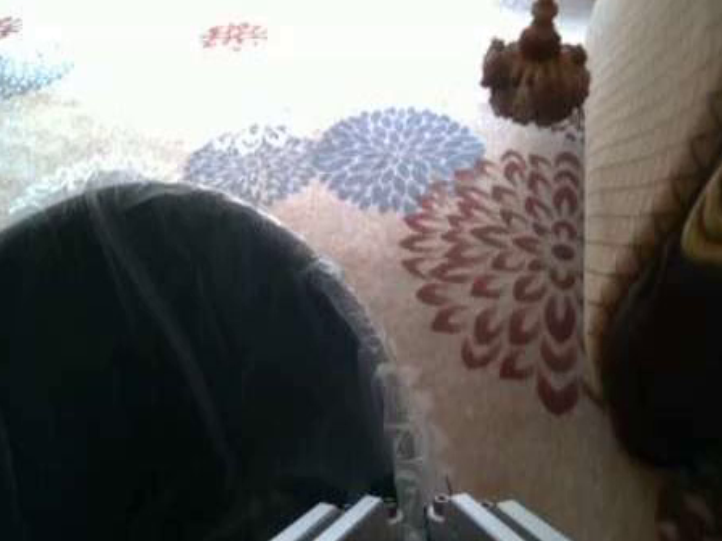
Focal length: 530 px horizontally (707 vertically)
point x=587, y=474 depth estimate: 608 mm
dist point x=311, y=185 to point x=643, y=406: 675 mm
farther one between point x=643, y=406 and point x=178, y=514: point x=643, y=406
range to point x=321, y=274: 223 mm
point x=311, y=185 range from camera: 1050 mm
